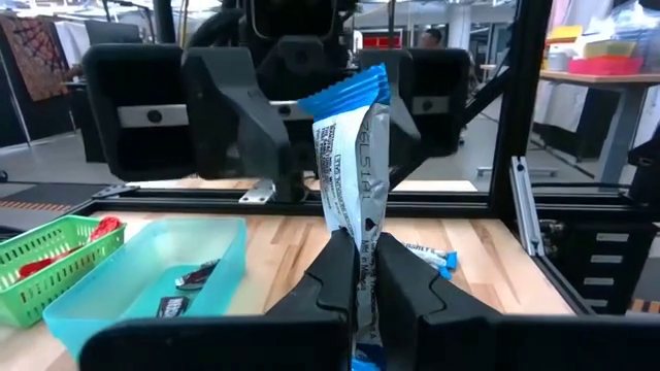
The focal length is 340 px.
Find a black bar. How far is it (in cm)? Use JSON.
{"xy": [519, 57], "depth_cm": 45.6}
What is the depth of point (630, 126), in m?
1.792
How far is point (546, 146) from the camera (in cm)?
360.2
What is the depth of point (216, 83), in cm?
13.3
